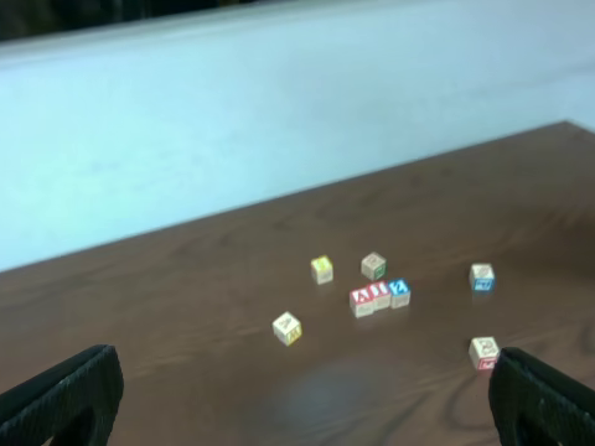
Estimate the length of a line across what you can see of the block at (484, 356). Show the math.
Physical size ≈ 4.2 cm
Opposite edges: (484, 337), (484, 369)
Size in the image = 369 - 337 = 32 px
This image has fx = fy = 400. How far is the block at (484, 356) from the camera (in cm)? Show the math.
Distance from the camera = focal length * physical size / size in the image = 400 * 4.2 / 32 = 52.5 cm
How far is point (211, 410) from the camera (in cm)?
53.4
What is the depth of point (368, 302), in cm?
62.0
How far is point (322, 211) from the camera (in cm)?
86.0
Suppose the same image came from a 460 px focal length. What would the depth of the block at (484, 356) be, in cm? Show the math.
Distance from the camera = focal length * physical size / size in the image = 460 * 4.2 / 32 = 60.4 cm
